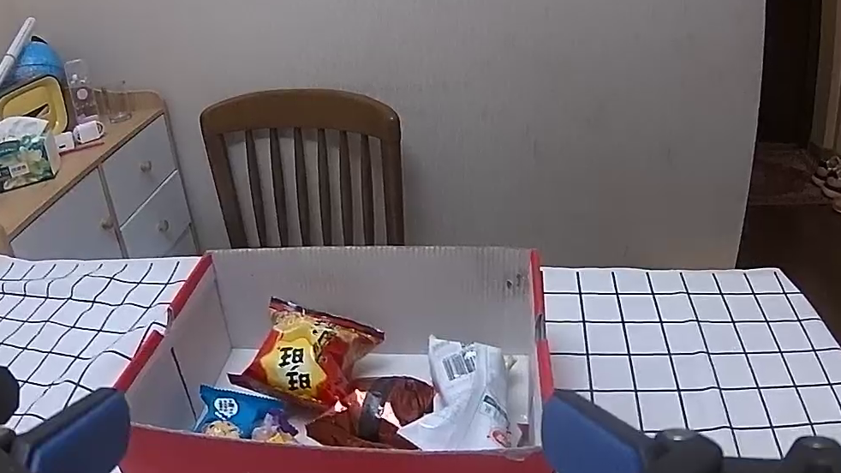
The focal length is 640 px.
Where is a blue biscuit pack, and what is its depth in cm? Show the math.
Pixel: (235, 414)
Endpoints: (204, 409), (287, 421)
Apparent size = sqrt((287 - 204)^2 + (421 - 409)^2) = 84 px
Actual size ≈ 6.6 cm
Distance = focal length * actual size / apparent size = 640 * 6.6 / 84 = 50.3 cm
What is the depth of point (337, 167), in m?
1.31
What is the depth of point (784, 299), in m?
0.53
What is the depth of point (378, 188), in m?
1.27
